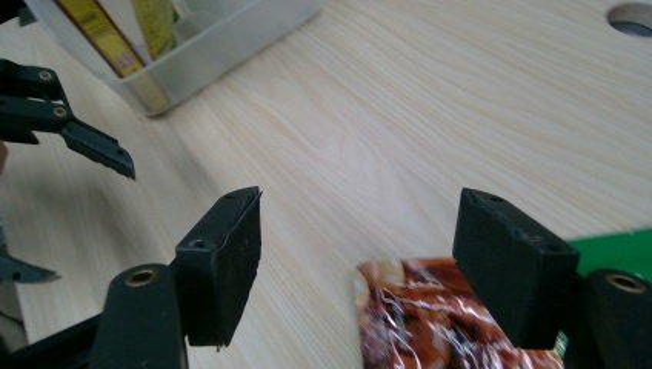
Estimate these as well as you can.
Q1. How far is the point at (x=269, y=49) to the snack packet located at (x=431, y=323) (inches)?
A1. 11.2 in

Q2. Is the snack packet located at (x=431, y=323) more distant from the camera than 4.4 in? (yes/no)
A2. Yes

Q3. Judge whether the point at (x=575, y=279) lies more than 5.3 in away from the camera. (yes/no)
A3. No

